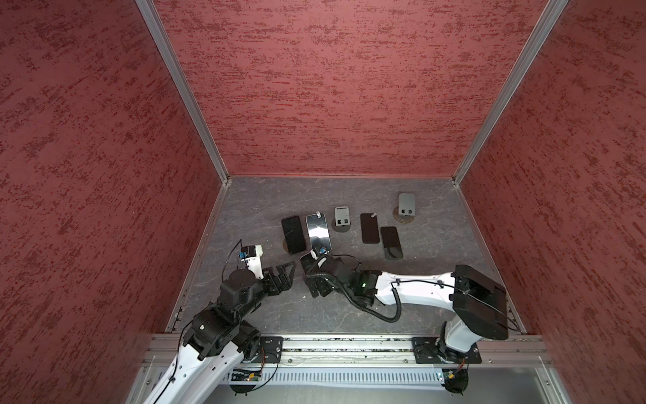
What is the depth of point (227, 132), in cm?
106.6
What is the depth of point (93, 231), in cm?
57.3
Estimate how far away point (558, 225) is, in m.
0.719
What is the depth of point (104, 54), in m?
0.600
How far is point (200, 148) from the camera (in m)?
1.060
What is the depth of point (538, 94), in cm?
79.3
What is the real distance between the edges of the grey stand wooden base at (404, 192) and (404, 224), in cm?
13.9
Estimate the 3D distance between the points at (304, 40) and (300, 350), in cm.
98.5
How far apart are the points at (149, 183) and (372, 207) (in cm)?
83.8
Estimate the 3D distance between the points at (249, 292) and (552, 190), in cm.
91.0
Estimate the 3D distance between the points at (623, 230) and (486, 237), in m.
0.510
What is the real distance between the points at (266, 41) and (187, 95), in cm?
37.4
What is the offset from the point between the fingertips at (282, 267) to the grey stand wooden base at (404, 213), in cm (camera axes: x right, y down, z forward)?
45.7, -14.5, 28.8
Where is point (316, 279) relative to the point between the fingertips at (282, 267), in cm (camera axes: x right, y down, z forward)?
10.3, 3.0, -2.2
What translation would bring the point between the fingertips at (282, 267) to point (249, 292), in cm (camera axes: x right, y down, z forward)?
-3.5, 0.2, -19.6
